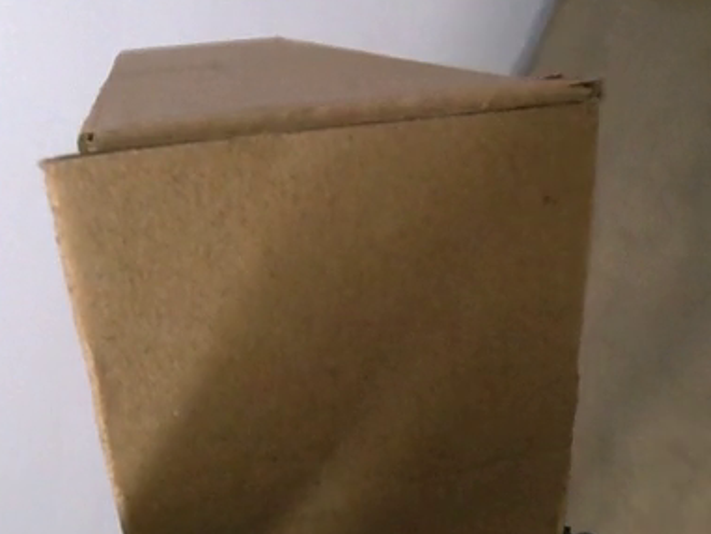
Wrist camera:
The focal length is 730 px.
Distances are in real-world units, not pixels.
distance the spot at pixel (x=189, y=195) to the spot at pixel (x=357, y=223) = 1.5 cm
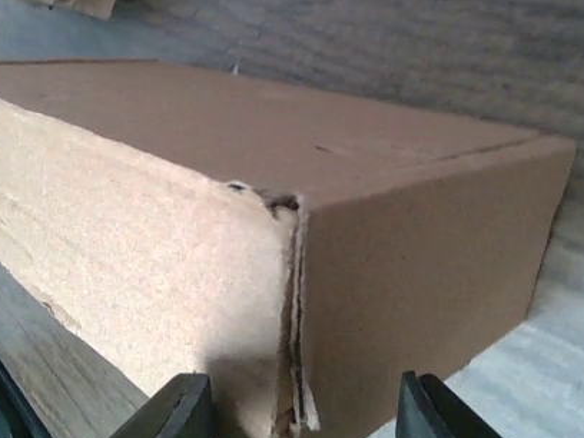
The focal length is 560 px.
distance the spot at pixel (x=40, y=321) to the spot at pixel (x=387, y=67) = 31.0 cm
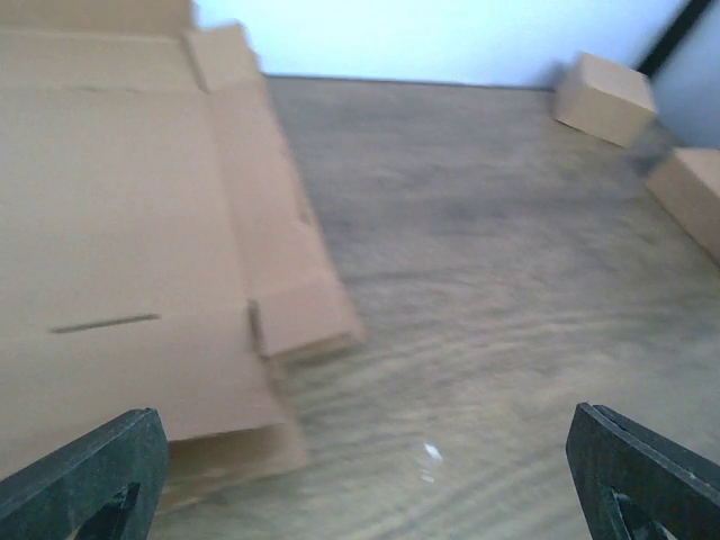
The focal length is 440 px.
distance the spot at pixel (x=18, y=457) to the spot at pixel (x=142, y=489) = 16.1 cm
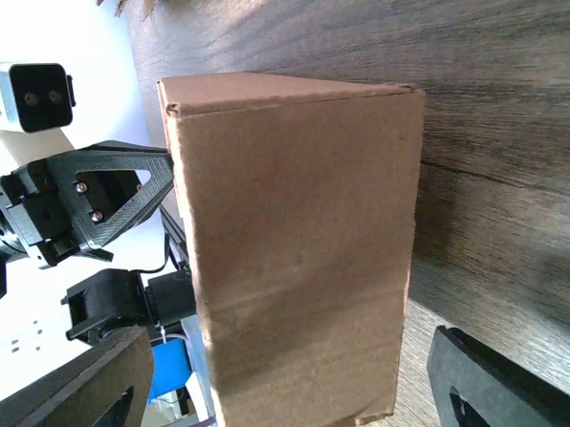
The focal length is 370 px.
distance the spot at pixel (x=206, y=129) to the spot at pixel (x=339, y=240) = 3.6 cm
